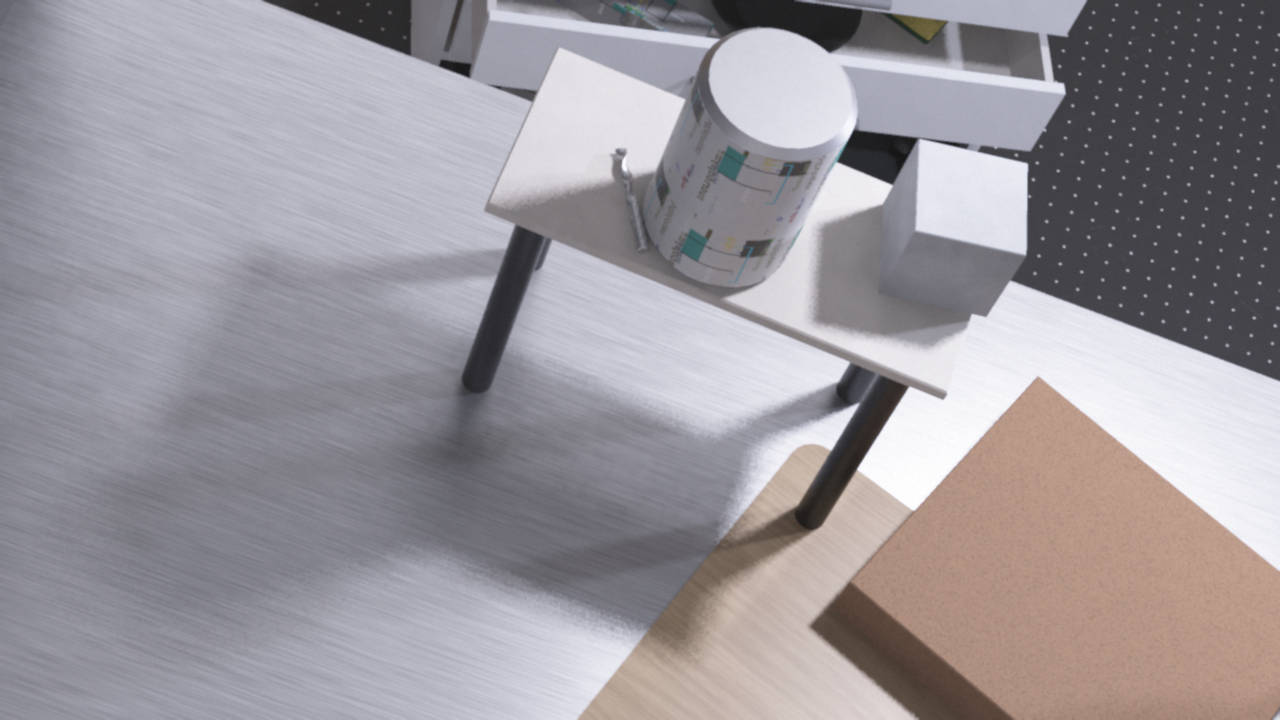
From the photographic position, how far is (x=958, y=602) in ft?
4.370

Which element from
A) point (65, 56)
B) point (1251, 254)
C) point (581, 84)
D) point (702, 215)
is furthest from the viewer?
point (1251, 254)

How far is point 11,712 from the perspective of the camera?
1.213 meters

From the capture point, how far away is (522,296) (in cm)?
129.2

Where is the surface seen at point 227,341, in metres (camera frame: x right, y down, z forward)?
(-0.212, -0.009, 1.345)

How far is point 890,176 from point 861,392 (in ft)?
4.379

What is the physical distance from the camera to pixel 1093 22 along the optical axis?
2926mm

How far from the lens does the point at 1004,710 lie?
4.282 feet

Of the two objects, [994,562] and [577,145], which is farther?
[994,562]

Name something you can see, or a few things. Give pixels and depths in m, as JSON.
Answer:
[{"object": "block", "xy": [953, 228], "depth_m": 1.219}]

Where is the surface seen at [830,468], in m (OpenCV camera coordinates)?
(0.096, 0.055, 1.322)

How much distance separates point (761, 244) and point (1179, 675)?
0.336 m

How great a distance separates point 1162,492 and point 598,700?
0.333 metres

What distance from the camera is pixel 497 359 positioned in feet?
4.394

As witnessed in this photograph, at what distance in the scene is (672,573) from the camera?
1.336 meters

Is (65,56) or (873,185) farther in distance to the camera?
(65,56)

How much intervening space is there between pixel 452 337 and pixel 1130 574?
0.375 metres

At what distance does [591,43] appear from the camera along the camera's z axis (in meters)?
2.335
